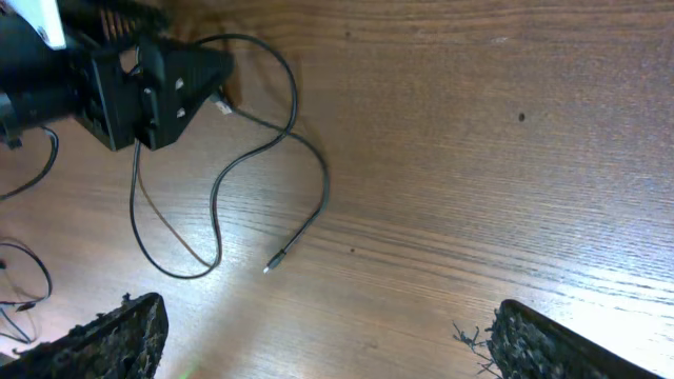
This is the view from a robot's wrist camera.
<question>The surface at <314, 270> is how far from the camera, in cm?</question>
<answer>~31.5 centimeters</answer>
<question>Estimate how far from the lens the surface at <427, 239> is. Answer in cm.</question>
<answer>~26.4 centimeters</answer>
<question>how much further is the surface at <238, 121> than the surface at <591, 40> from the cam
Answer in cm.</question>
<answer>~10.2 centimeters</answer>
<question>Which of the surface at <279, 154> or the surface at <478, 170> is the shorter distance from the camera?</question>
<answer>the surface at <478, 170></answer>
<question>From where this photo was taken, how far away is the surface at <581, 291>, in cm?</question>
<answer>~23.5 centimeters</answer>
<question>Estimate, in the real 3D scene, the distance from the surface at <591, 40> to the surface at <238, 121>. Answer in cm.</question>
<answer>~24.8 centimeters</answer>
